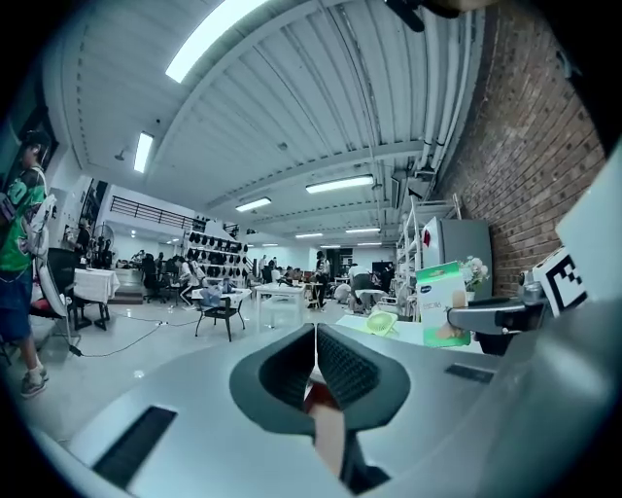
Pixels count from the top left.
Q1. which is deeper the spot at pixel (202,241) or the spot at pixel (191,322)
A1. Probably the spot at pixel (202,241).

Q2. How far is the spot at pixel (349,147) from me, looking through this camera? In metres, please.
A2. Close to 1.94 meters.

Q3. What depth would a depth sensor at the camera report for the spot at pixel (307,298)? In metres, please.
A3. 3.57 meters or so.

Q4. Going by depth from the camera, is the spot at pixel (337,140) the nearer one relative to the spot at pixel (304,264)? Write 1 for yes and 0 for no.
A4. 1

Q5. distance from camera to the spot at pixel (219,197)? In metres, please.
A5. About 3.59 meters from the camera.

